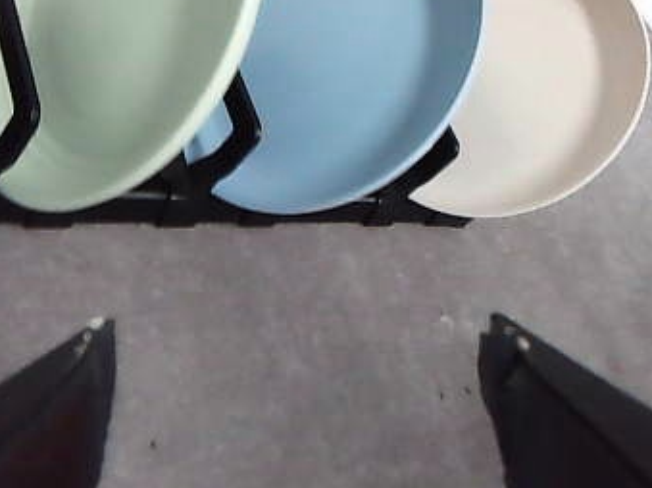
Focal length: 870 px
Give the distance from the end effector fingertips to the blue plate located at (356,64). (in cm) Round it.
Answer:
Roughly 37 centimeters.
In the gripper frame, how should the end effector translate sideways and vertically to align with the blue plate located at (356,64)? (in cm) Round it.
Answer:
Right: 3 centimeters; down: 4 centimeters.
